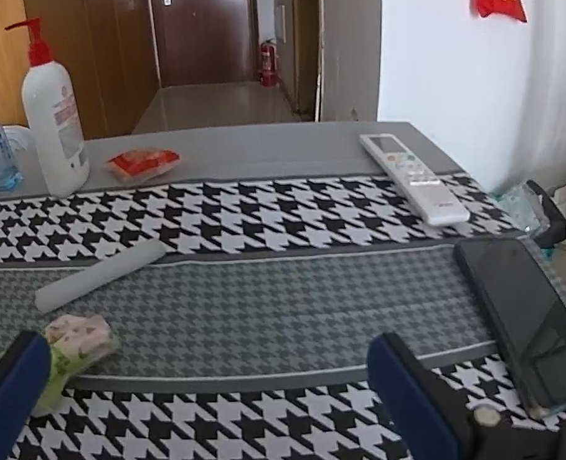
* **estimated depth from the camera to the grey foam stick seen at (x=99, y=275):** 0.258 metres
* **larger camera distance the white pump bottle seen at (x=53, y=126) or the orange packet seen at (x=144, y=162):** the orange packet
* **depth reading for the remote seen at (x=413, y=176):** 0.370 metres
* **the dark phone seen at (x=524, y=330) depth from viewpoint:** 0.219 metres
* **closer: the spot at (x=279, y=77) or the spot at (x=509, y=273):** the spot at (x=509, y=273)
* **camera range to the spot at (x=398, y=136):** 0.516 metres
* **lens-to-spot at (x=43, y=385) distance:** 0.086 metres
